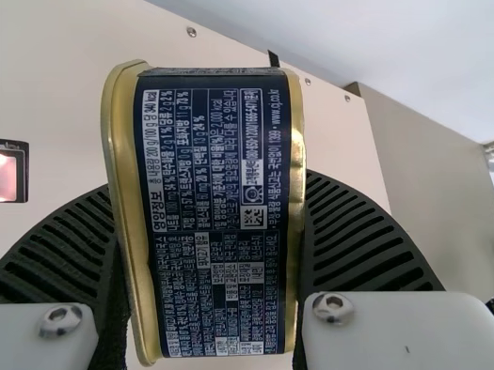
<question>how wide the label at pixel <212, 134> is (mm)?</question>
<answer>About 36 mm.</answer>
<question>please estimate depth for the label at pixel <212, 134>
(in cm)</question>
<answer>About 8.9 cm.</answer>
